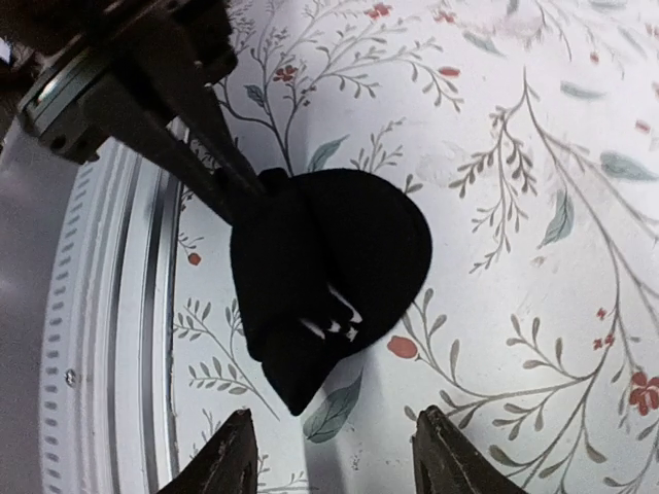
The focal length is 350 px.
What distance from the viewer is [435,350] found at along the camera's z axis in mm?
110

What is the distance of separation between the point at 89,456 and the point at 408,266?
191mm

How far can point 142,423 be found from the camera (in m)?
0.134

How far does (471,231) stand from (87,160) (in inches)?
6.96

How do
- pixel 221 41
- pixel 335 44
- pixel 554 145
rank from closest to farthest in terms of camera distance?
pixel 554 145 < pixel 221 41 < pixel 335 44

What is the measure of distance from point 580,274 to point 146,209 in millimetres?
216

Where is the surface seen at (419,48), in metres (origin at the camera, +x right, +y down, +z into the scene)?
(0.048, -0.107, 0.168)

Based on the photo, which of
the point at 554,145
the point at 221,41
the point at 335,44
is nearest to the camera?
the point at 554,145

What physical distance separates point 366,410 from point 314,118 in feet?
0.442

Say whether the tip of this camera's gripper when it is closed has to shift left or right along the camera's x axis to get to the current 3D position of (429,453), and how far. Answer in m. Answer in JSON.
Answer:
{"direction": "right", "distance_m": 0.025}

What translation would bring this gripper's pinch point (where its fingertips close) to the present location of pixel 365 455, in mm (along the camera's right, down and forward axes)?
(10, 19, 10)

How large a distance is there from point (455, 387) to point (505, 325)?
1.04 inches

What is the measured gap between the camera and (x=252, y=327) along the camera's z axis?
10.3 cm

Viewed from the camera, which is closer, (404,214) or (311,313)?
(311,313)

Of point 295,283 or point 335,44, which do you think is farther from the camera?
point 335,44

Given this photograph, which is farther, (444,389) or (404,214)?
(404,214)

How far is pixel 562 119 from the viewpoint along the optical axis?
126 millimetres

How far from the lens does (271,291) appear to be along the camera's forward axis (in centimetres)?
10.5

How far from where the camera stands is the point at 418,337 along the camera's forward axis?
0.374ft

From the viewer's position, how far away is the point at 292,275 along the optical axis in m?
0.108

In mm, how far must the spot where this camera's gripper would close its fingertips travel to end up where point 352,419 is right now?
19

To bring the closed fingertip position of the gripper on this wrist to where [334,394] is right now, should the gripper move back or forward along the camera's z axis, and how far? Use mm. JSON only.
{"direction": "forward", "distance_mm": 22}

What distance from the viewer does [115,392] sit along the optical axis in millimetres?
145

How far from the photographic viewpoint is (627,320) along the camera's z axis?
9.0cm

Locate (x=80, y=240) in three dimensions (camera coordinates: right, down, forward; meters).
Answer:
(-0.172, -0.003, 0.199)

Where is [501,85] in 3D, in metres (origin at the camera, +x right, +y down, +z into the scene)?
(0.081, -0.075, 0.142)

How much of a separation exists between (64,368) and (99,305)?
50 mm
